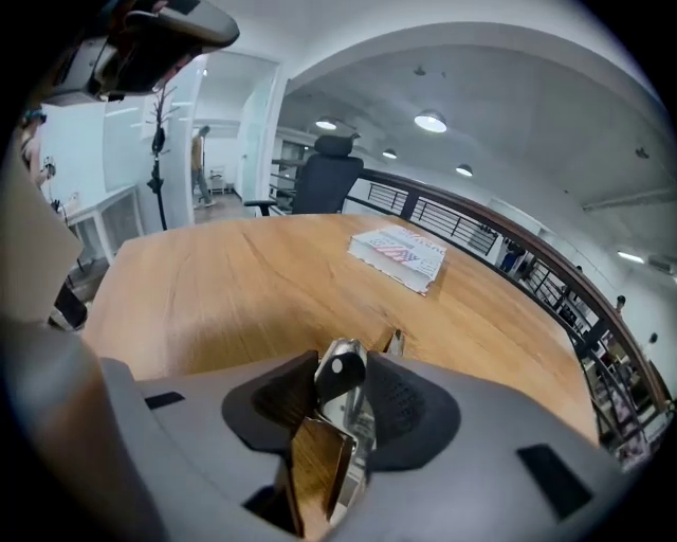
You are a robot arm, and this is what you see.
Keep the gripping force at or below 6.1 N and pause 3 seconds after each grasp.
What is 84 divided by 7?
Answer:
12
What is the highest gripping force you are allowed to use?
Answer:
6.1 N
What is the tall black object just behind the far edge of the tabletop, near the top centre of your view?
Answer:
An office chair
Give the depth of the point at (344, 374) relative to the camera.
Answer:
About 9.2 centimeters.
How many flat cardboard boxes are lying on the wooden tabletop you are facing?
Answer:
One
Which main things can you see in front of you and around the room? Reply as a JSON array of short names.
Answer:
["wooden table", "flat printed box", "black office chair", "coat stand", "white desk", "railing", "ceiling lights", "people"]
